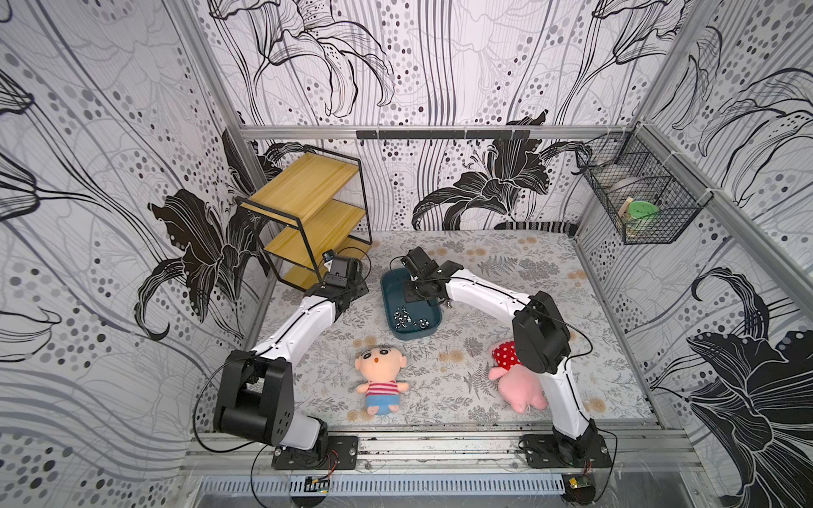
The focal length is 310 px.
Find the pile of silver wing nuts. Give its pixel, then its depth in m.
(402, 319), 0.979 m
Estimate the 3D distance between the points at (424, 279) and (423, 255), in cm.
5.9
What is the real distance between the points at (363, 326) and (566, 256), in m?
0.787
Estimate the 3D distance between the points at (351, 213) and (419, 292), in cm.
41.4
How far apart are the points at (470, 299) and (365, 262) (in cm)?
59.4
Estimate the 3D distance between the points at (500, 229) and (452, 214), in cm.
20.7
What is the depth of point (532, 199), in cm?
116.8
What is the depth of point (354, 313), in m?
1.009
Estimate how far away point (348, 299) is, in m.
0.665
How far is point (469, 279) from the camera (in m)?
0.658
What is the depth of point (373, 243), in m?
1.206
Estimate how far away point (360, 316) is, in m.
1.004
